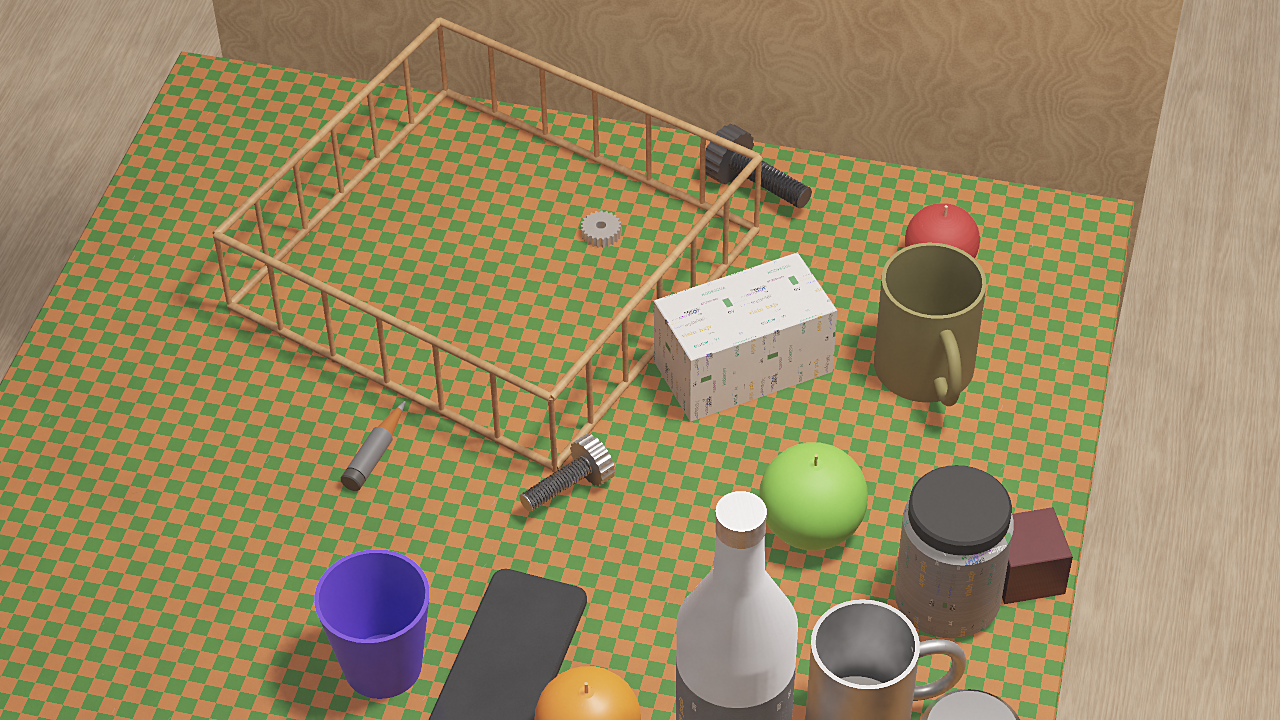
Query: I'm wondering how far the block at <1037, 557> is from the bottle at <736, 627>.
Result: 1.1 ft
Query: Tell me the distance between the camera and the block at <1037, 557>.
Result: 5.7 ft
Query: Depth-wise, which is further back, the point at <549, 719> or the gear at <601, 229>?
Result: the gear at <601, 229>
